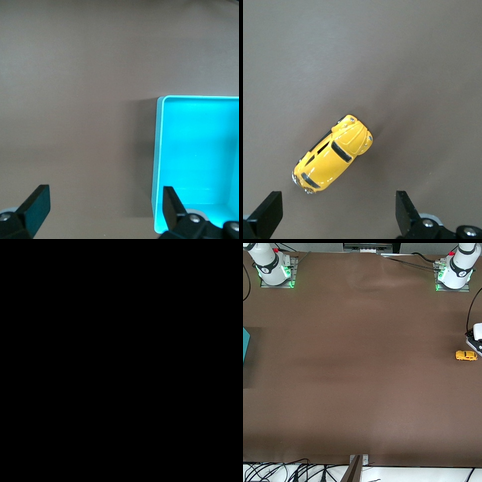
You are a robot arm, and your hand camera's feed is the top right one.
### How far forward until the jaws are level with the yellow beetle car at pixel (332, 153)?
Approximately 0.042 m.

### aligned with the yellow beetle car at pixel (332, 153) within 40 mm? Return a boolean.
True

